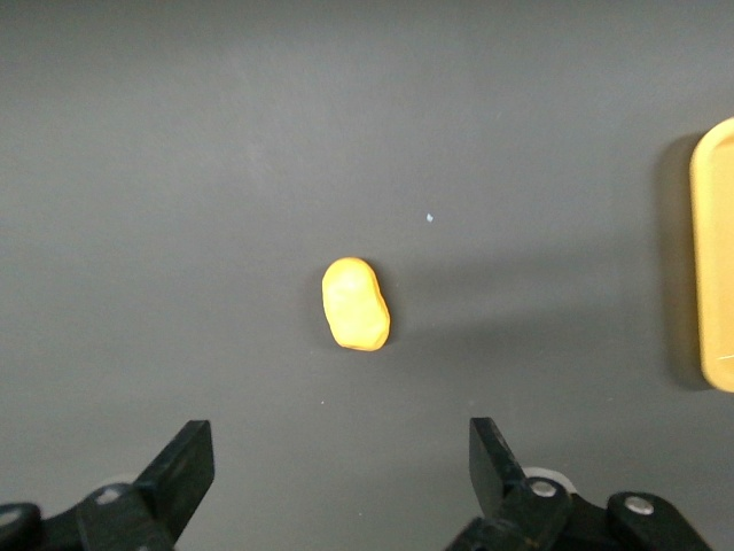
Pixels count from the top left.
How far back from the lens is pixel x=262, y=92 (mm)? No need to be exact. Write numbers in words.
Four hundred fourteen millimetres

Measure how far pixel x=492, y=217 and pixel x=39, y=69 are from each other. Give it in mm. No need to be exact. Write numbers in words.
Four hundred fifty-one millimetres

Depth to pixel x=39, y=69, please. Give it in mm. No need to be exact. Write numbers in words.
Four hundred fourteen millimetres

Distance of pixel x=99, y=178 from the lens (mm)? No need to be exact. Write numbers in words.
Four hundred thirty-three millimetres

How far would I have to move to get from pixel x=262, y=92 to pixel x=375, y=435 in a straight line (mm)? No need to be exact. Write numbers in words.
Three hundred sixty-eight millimetres

